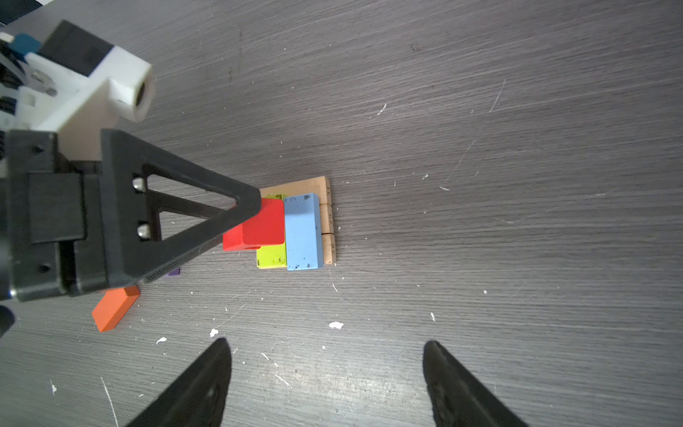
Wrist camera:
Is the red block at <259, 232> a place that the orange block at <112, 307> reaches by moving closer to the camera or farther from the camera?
closer
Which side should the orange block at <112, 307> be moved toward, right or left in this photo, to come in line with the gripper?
right
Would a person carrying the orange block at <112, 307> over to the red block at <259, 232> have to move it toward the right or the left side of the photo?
right
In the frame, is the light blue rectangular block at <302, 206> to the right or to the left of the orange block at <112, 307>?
right
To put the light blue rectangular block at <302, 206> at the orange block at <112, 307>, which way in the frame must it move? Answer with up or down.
down
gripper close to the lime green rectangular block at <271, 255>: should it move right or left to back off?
right
